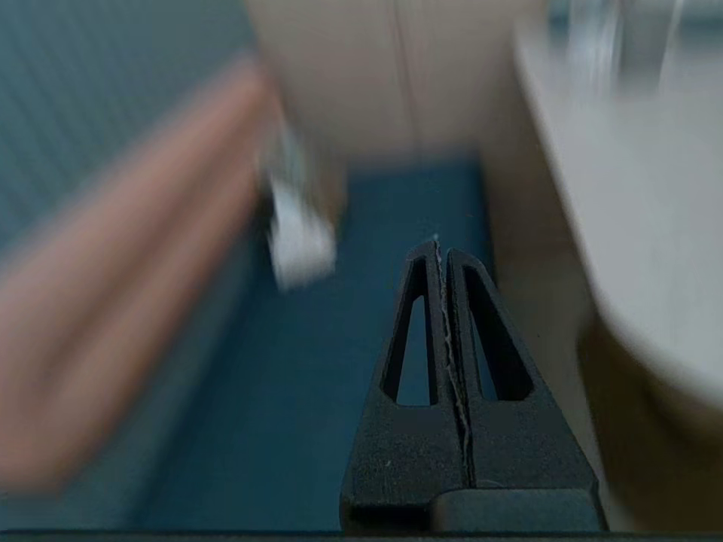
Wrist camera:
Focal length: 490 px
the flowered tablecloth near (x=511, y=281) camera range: not in view
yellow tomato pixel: not in this picture
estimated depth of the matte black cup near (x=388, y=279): not visible
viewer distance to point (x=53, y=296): 24.2 inches
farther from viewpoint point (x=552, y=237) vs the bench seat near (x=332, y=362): point (x=552, y=237)
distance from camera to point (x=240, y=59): 47.4 inches
